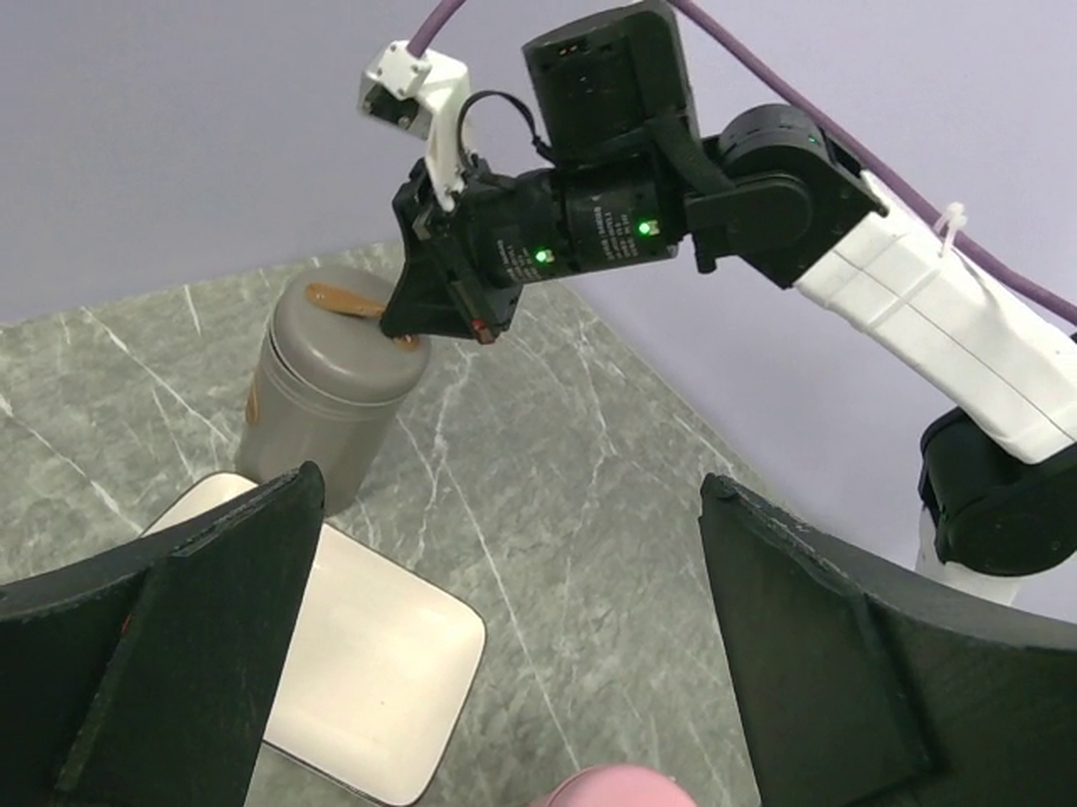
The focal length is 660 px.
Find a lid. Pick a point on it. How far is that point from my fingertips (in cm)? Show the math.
Where the fingertips would meet: pixel (510, 486), depth ≈ 14.9 cm
Lid: pixel (342, 353), depth ≈ 42.8 cm
Forward = object depth - fingertip depth = 42.8 - 14.9 = 27.9 cm
Right of the fingertips ≈ -12.0 cm
Down from the fingertips ≈ -5.3 cm
Distance = √(forward² + right² + down²) = √(27.9² + (-12.0)² + (-5.3)²) = 30.8 cm
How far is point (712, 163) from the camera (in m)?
0.301
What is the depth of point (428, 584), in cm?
51.7
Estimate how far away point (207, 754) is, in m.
0.099
